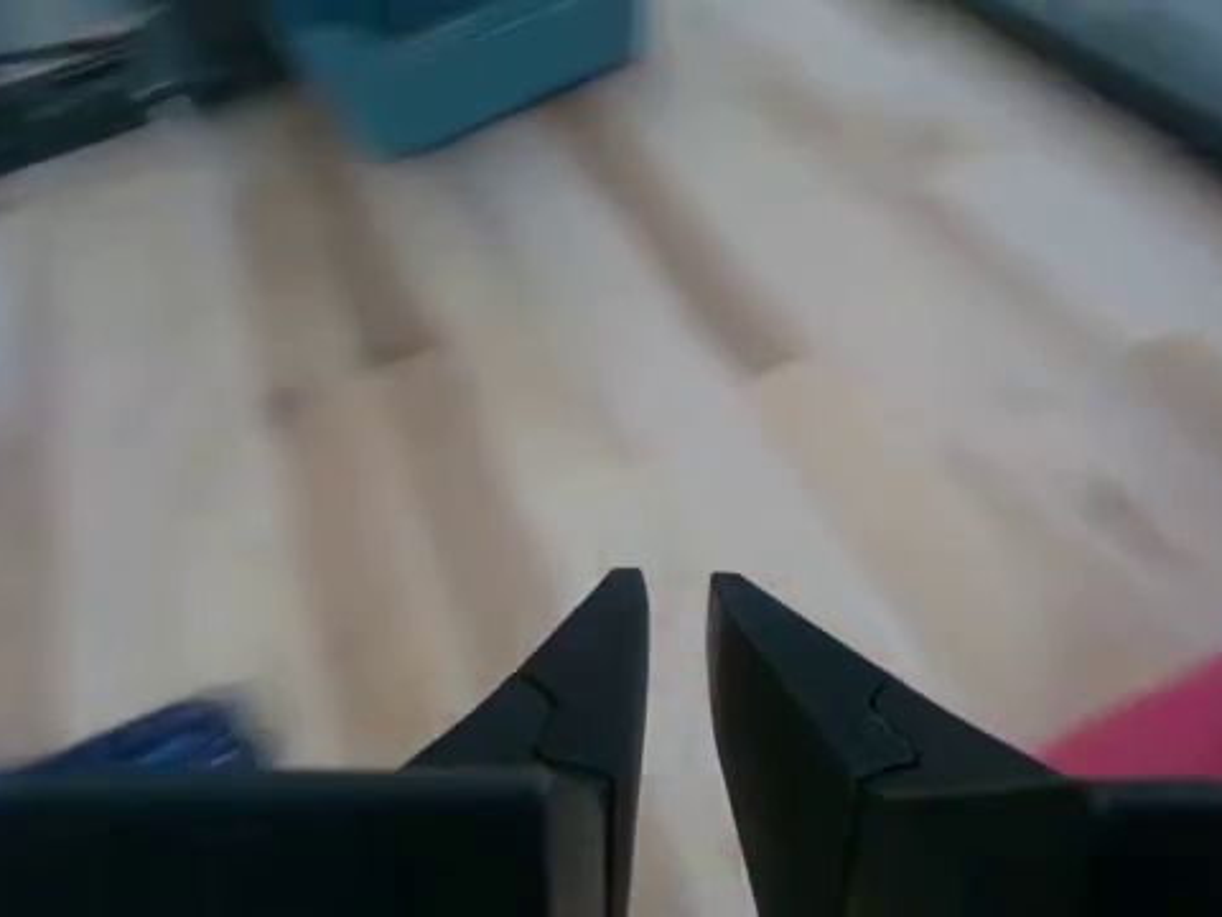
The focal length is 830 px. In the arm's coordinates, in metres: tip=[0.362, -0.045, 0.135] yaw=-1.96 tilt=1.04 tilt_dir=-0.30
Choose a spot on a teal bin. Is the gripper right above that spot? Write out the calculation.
Teal bin: at (421, 67)
Going straight down, the gripper lands at: (726, 866)
Error right in the image ≈ -0.112 m
Error up in the image ≈ 0.350 m
Image right, in the arm's axes = (cos(yaw), sin(yaw)) = (cos(-1.96), sin(-1.96)) = (-0.379, -0.925)
Image up, in the arm's axes = (-sin(yaw), cos(yaw)) = (0.925, -0.379)
Move = error right × image right + error up × image up = -0.112 × (-0.379, -0.925) + 0.350 × (0.925, -0.379) = (0.366, -0.029) m
Goal = tip + move = (0.362, -0.045) + (0.366, -0.029) = (0.728, -0.074) m
Distance to move = √(0.366² + (-0.029)²) = 0.367 m
Lined up (within 0.02 m)? 0.367 ≥ 0.02, so no
